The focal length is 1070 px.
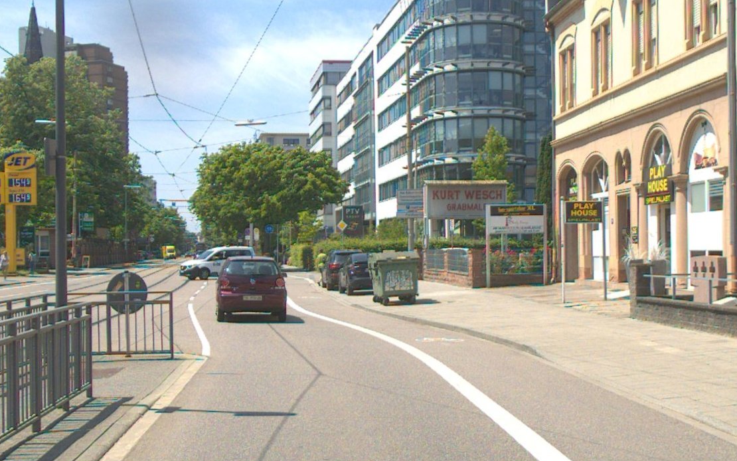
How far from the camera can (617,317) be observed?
21335mm

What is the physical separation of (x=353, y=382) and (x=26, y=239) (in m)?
71.6

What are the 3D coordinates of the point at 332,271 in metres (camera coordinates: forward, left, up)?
(46.45, 1.58, -1.69)

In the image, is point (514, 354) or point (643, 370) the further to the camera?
point (514, 354)

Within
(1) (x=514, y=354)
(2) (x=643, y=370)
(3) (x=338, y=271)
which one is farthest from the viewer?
(3) (x=338, y=271)

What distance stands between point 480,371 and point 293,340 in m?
5.60

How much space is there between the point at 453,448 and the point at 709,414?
122 inches

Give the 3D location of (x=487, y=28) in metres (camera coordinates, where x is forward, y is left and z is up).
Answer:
(75.07, -8.22, 13.34)

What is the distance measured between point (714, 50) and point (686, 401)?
16.0m

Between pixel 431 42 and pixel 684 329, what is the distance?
2373 inches

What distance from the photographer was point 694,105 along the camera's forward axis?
86.0 feet

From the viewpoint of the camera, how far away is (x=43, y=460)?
24.5 ft

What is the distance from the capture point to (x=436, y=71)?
250 ft

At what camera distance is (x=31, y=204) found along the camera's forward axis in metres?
72.9

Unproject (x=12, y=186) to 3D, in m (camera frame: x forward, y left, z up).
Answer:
(72.83, 24.35, 2.83)

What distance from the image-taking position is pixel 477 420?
976 cm

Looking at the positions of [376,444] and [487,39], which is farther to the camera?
[487,39]

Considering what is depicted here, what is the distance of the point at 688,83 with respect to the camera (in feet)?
87.6

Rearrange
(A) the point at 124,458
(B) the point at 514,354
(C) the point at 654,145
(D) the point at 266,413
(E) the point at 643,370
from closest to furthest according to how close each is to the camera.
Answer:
(A) the point at 124,458 < (D) the point at 266,413 < (E) the point at 643,370 < (B) the point at 514,354 < (C) the point at 654,145

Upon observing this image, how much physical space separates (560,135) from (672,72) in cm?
1099

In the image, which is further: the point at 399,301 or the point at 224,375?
the point at 399,301

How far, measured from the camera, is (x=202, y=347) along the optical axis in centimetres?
1690

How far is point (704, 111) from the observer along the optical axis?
1012 inches
